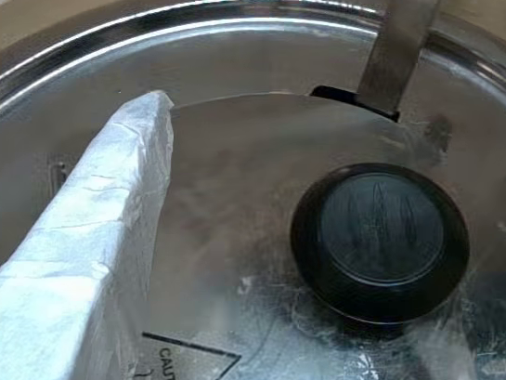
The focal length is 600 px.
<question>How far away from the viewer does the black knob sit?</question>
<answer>14.9 cm.</answer>
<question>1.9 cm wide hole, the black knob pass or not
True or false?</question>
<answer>False.</answer>
